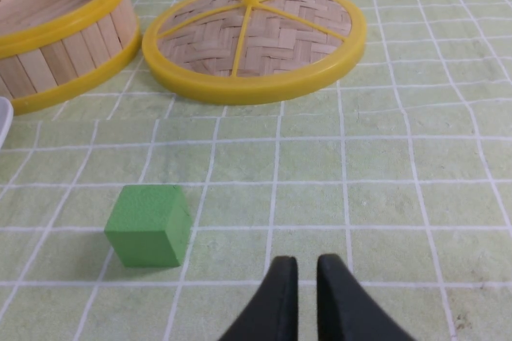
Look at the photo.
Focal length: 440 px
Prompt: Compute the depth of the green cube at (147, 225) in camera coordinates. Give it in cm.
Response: 23.4 cm

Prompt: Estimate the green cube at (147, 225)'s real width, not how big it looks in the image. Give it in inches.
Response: 2.0 in

